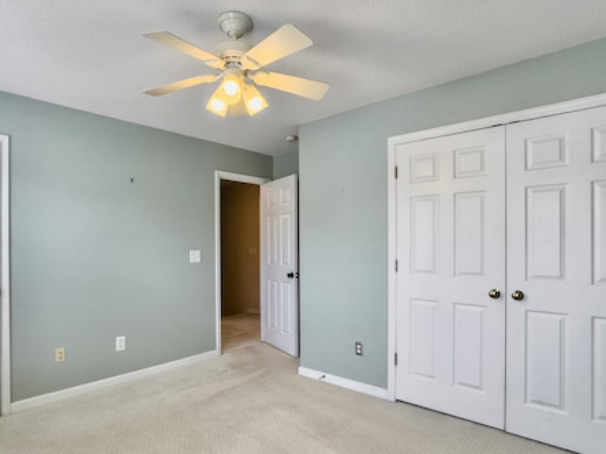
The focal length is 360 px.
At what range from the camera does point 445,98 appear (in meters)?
2.79

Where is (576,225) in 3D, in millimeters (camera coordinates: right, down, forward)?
(1604, 2, 2301)

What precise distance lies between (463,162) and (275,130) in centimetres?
182

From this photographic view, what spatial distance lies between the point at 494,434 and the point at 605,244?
1366 mm

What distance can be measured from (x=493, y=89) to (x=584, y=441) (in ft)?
7.41

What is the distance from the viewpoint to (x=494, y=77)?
103 inches

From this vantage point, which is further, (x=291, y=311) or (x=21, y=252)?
(x=291, y=311)

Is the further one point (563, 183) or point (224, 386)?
point (224, 386)

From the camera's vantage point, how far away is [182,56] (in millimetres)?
2168

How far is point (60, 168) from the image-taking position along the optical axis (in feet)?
9.25

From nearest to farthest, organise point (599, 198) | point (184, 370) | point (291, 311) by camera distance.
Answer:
1. point (599, 198)
2. point (184, 370)
3. point (291, 311)

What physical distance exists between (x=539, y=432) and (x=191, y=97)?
10.9 feet

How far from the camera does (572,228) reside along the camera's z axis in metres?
2.31

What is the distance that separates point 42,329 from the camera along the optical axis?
2.65 m

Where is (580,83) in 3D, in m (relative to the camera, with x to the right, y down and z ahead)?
(1.61, -0.83, 2.33)

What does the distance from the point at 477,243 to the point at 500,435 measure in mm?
1275

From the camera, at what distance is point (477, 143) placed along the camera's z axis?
104 inches

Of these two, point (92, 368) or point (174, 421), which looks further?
point (92, 368)

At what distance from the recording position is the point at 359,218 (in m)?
3.17

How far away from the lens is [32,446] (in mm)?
2037

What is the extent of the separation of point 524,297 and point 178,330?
301cm

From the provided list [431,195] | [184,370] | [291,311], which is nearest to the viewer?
[431,195]

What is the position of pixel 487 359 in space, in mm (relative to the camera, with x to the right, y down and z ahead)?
(1246, 916, 2546)
